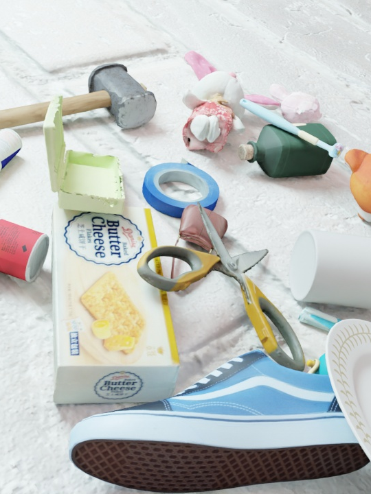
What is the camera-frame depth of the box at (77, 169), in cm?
68.5
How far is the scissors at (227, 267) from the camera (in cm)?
64.0
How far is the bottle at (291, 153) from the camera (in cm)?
85.4
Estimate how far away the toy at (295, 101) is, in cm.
97.6
